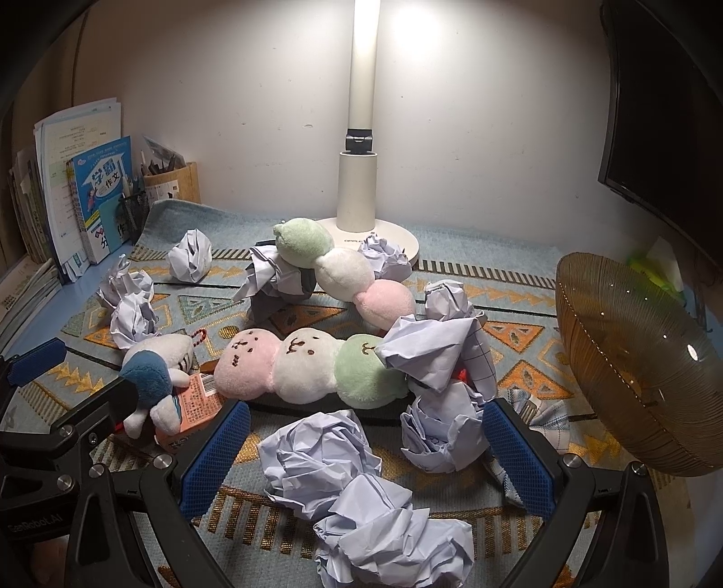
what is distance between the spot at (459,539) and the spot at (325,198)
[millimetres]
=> approx. 410 millimetres
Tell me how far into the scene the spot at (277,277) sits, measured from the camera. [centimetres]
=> approx. 18.1 centimetres
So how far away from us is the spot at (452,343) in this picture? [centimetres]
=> approx. 11.0 centimetres
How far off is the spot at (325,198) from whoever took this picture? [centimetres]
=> approx. 37.8 centimetres
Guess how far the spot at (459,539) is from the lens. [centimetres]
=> approx. 7.1 centimetres
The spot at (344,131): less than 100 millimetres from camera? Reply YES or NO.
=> NO
